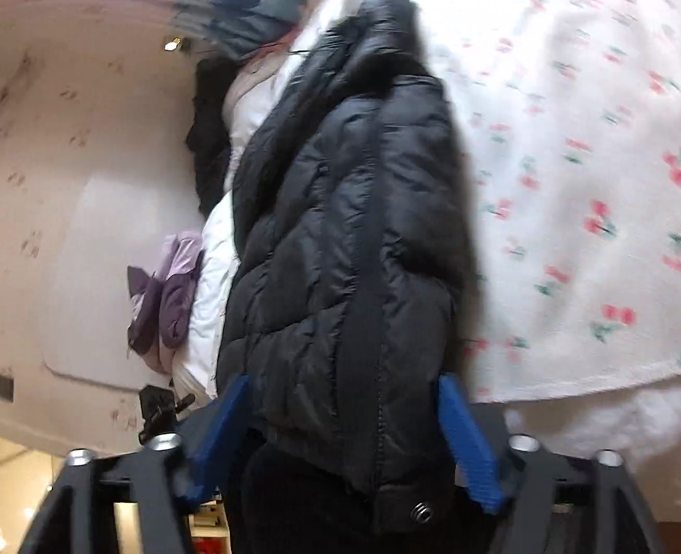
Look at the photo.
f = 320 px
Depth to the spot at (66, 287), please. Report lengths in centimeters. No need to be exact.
It's roughly 79 cm from the lens.

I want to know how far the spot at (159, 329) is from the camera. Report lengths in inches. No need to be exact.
About 27 in.

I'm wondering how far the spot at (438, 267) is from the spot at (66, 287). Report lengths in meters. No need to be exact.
It comes to 1.16 m.

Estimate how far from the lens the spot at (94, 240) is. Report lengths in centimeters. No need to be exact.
That's 90 cm.

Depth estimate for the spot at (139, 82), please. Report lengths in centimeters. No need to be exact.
111 cm.

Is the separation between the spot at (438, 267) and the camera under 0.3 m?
yep

